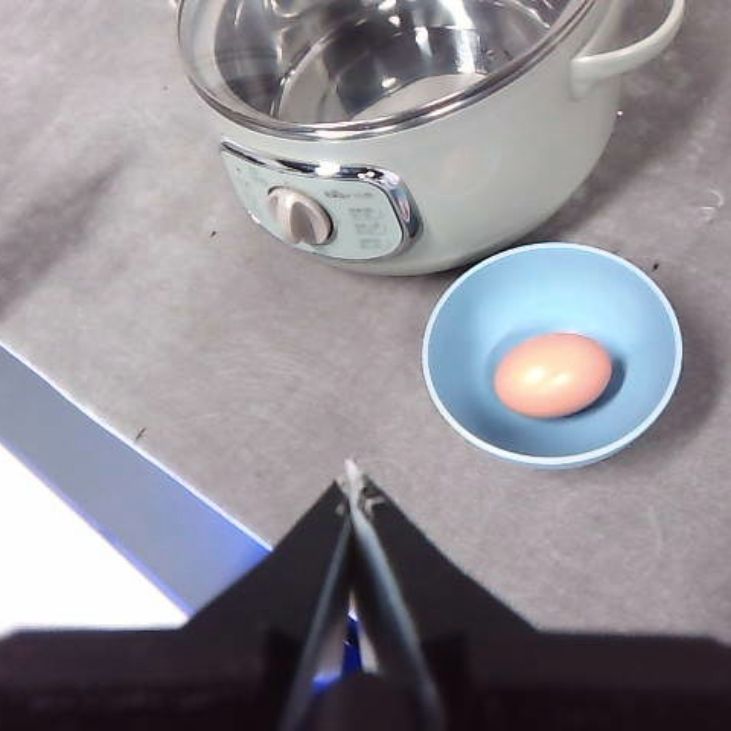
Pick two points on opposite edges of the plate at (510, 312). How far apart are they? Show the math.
True span ≈ 11.9 cm
Opposite edges: (422, 354), (681, 354)
Span in the image = 681 - 422 = 259 px
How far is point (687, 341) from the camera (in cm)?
37.4
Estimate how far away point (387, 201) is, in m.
0.344
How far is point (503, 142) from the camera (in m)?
0.333
